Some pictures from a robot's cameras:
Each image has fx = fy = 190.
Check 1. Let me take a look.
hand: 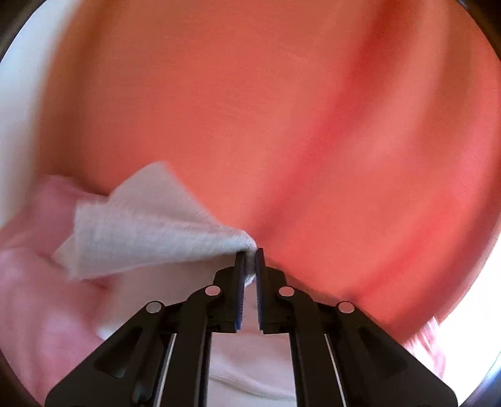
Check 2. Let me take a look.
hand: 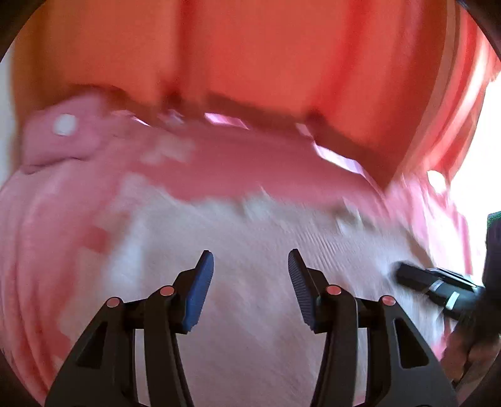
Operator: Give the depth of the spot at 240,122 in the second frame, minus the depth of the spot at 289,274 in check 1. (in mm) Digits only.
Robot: 63
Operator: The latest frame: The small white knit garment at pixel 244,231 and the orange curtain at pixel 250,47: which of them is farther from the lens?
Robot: orange curtain
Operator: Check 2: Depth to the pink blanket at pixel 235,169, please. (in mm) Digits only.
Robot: 316
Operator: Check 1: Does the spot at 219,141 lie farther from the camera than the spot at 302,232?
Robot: no
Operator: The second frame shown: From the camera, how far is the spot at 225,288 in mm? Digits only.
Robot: 169
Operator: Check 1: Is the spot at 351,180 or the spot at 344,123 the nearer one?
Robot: spot at 344,123
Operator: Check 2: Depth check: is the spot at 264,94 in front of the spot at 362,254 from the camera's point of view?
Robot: no
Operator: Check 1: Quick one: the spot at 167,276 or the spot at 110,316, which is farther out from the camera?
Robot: spot at 167,276
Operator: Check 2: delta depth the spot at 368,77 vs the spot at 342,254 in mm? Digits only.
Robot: 74
